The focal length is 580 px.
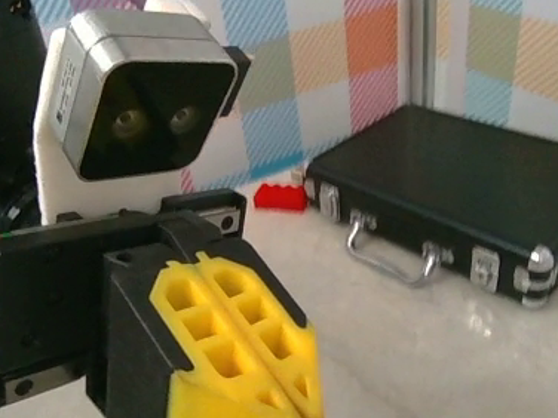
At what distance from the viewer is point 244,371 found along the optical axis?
156 millimetres

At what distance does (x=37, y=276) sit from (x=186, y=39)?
0.079 meters

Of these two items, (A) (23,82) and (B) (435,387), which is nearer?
(A) (23,82)

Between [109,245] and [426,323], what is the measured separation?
0.416 m

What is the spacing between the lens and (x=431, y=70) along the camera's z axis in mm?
892

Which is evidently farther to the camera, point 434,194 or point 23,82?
point 434,194

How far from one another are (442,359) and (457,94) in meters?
0.484

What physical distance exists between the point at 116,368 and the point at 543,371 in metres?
0.415

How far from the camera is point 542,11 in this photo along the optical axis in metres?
0.690

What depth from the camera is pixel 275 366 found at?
0.157m

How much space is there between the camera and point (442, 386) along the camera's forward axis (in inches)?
18.70

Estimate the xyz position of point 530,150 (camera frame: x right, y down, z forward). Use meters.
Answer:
(0.272, -0.063, 0.642)

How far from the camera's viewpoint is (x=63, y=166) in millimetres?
179

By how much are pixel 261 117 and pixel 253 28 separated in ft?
0.406

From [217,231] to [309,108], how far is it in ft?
2.259

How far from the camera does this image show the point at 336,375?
497 mm

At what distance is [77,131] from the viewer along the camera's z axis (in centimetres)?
15.5

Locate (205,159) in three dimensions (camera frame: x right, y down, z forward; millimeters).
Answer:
(-103, -69, 816)

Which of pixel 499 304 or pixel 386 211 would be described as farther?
pixel 386 211

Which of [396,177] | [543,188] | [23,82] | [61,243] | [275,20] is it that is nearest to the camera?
[61,243]

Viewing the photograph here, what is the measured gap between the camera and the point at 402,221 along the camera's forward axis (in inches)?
23.44

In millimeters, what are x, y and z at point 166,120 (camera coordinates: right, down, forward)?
(-32, -25, 164)

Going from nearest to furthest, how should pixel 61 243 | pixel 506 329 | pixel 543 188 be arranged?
pixel 61 243 < pixel 506 329 < pixel 543 188
